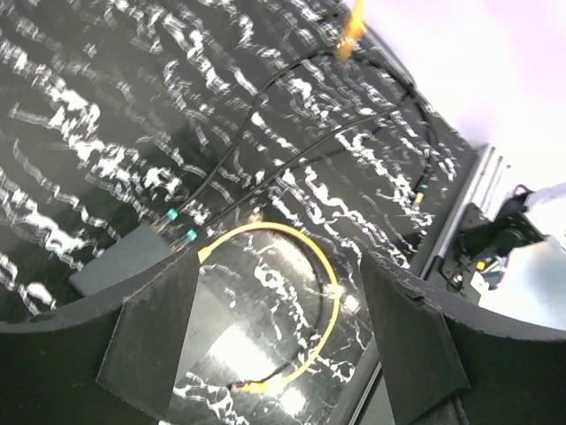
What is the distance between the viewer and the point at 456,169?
742 mm

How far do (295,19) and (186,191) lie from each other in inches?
17.05

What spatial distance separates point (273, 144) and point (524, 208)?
40.6cm

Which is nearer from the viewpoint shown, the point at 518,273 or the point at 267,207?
the point at 267,207

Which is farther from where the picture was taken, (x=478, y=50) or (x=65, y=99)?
(x=478, y=50)

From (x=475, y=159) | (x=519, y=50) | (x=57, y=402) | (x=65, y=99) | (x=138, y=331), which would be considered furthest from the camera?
(x=475, y=159)

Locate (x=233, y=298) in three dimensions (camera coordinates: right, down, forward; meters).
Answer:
(-0.066, 0.107, 0.444)

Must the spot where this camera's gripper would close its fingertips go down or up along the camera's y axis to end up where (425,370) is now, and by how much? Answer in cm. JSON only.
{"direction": "down", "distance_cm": 1.9}

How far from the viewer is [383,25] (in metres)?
0.779

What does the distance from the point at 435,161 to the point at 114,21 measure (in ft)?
2.057

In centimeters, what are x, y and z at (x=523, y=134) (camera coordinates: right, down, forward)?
(54.2, -18.5, 77.4)

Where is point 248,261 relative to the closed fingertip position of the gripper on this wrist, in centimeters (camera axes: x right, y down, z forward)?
(-4.7, 4.3, 32.0)

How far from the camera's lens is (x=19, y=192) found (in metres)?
0.377

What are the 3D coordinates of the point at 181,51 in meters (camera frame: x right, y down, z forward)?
(-0.158, -0.252, 0.527)

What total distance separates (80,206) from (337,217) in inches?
14.20

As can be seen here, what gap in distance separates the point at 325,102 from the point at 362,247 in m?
0.272

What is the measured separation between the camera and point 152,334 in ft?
0.326

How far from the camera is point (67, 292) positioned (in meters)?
0.368

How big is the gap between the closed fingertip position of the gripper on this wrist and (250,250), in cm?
33.1

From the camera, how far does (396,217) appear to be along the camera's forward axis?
617mm

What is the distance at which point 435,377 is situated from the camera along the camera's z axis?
80mm

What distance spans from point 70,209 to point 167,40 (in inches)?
11.77

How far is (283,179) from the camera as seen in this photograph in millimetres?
536

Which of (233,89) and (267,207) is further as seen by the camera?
(233,89)

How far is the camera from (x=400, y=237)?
1.987 ft

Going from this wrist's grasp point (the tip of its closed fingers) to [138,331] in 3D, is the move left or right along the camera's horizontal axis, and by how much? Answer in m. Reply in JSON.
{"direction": "left", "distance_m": 0.036}

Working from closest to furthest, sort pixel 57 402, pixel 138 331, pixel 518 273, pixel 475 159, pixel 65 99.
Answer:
pixel 57 402
pixel 138 331
pixel 65 99
pixel 518 273
pixel 475 159
